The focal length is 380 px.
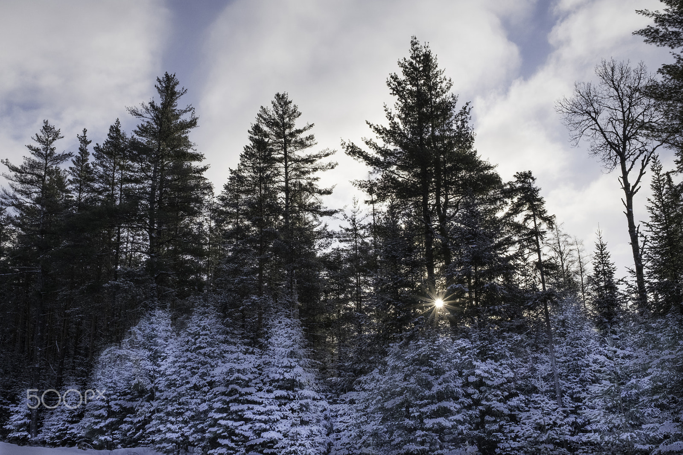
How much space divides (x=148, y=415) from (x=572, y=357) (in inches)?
802

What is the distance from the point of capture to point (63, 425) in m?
21.6

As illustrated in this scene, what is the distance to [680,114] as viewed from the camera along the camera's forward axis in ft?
42.5

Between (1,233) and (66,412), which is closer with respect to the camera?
(66,412)

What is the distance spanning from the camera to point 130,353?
60.5 ft

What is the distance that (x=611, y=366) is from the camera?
37.4ft

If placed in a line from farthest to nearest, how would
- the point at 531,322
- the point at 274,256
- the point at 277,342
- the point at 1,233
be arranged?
the point at 1,233, the point at 274,256, the point at 531,322, the point at 277,342

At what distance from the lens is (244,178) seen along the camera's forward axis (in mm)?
23375

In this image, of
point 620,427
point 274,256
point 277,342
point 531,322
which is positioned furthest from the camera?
point 274,256

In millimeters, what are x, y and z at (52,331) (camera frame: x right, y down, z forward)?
(-27113, 9705, 35594)

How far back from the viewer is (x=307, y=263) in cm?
2153

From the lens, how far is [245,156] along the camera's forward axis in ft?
78.6

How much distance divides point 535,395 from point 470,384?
267cm

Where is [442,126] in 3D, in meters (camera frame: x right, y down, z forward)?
(4.89, -4.92, 18.48)

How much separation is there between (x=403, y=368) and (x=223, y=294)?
42.2ft

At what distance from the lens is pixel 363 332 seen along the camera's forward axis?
2223 cm

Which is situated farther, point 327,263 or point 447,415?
point 327,263

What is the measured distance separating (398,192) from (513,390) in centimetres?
943

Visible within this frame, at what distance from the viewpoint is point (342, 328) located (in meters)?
28.7

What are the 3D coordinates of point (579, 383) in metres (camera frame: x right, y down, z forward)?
(10.88, 7.17, 17.39)

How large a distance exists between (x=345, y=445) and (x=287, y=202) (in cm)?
1297

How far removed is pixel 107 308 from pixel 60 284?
5.37 metres

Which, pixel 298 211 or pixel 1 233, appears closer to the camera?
pixel 298 211
